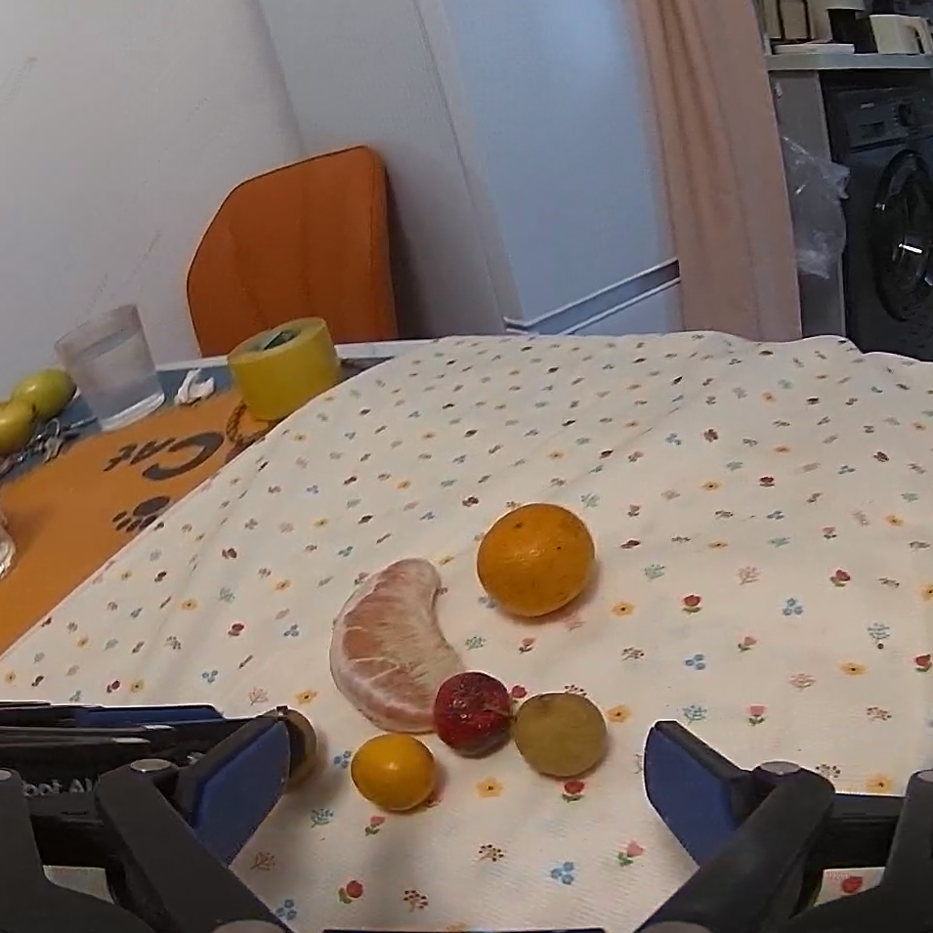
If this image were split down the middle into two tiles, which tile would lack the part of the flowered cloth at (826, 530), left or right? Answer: Left.
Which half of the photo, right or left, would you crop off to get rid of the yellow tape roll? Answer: Left.
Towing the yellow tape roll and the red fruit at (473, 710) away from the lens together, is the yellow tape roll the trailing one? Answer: No.
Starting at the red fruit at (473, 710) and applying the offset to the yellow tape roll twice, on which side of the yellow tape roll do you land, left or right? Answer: Left.
